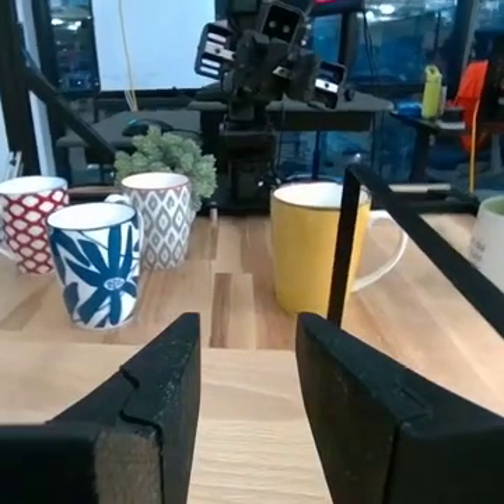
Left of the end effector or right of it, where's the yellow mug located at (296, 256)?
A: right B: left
A
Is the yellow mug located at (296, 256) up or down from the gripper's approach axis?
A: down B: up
A
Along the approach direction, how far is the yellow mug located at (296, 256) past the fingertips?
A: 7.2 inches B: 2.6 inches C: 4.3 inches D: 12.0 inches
D
